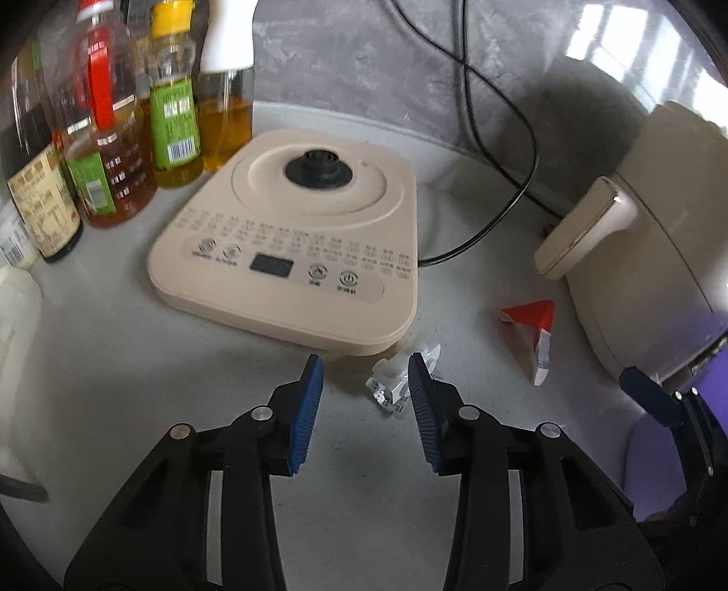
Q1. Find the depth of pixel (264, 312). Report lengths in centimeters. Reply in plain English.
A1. Seen from the camera, pixel (264, 312) lies at a depth of 13.5 centimeters.

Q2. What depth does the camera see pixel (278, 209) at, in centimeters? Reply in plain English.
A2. In this image, the depth of pixel (278, 209) is roughly 18.2 centimeters.

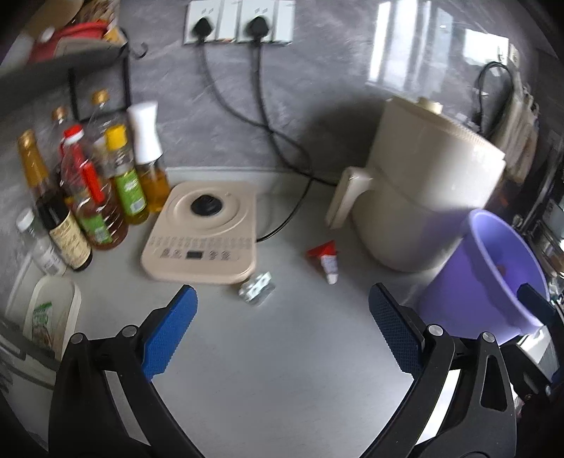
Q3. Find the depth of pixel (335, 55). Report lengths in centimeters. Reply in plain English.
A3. Seen from the camera, pixel (335, 55) lies at a depth of 28.0 centimeters.

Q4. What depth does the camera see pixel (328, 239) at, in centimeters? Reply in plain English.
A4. In this image, the depth of pixel (328, 239) is roughly 37.2 centimeters.

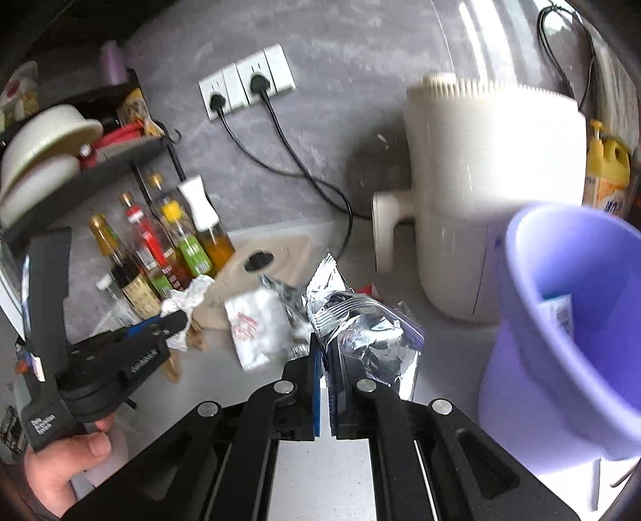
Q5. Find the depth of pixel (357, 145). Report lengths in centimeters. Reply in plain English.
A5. Seen from the camera, pixel (357, 145) lies at a depth of 36.3 centimeters.

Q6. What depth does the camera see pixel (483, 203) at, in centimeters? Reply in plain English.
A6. In this image, the depth of pixel (483, 203) is roughly 16.4 centimeters.

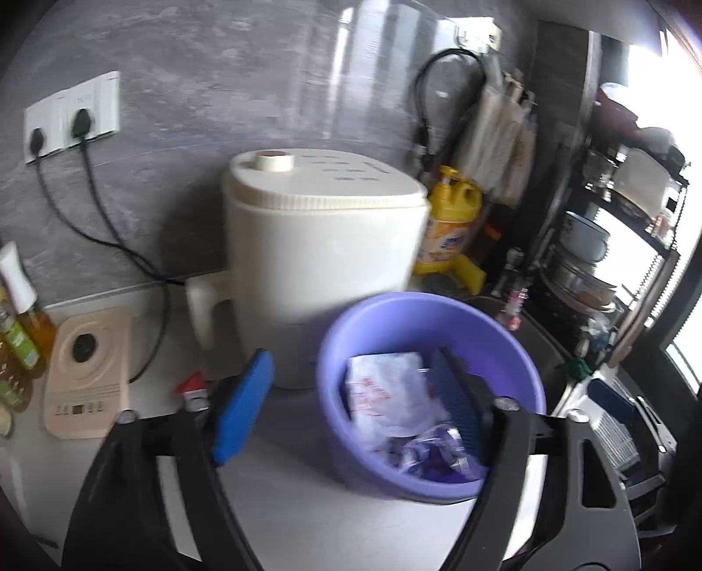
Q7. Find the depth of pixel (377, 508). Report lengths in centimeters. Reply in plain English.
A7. Seen from the camera, pixel (377, 508) lies at a depth of 21.8 centimeters.

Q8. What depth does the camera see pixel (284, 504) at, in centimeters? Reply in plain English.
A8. In this image, the depth of pixel (284, 504) is roughly 20.9 centimeters.

